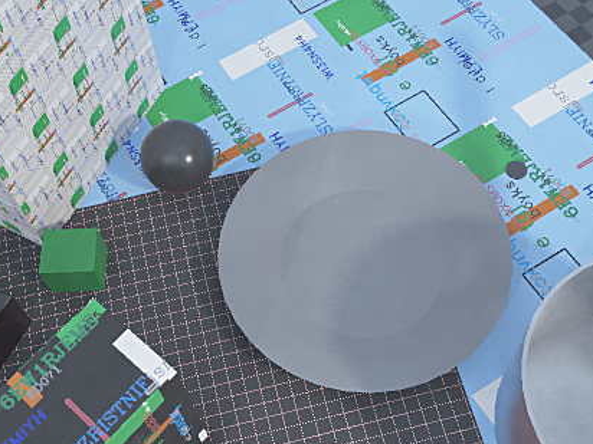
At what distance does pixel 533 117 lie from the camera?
786mm

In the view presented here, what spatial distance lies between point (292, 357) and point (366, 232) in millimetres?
135

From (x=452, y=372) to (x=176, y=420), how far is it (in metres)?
0.26

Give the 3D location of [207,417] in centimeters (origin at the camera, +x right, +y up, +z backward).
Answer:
(-7.0, -15.5, -65.7)

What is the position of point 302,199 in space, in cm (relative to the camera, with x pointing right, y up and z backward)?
(0.6, 2.0, -74.2)

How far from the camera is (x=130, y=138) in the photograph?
2.584ft

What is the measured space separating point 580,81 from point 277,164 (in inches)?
11.91

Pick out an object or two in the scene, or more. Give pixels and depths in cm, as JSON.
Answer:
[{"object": "block", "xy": [74, 260], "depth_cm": 68.4}, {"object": "plate", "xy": [364, 260], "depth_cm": 71.5}]

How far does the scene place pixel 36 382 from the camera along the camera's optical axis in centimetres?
45.4

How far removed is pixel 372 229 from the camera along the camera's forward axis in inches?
28.70

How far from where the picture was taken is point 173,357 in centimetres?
68.2

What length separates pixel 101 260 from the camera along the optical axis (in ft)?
2.32

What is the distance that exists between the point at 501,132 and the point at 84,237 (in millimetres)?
387

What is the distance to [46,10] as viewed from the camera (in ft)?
1.96

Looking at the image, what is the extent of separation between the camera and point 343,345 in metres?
0.68
